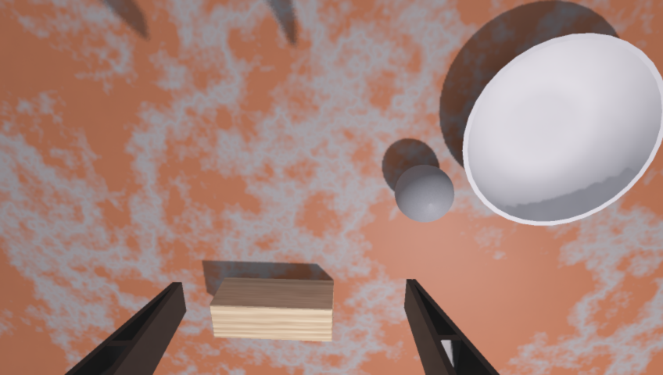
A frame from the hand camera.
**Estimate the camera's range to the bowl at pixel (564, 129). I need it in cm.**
Around 23.0 centimetres.

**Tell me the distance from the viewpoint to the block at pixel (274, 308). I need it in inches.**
Roughly 10.0 inches.

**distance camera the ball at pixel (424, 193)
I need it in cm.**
I'd estimate 21.4 centimetres.

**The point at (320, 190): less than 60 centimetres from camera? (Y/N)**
Y.

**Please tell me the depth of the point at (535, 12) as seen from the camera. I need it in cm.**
About 21.0 centimetres.

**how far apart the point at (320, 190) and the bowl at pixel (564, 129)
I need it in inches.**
Looks like 6.9 inches.

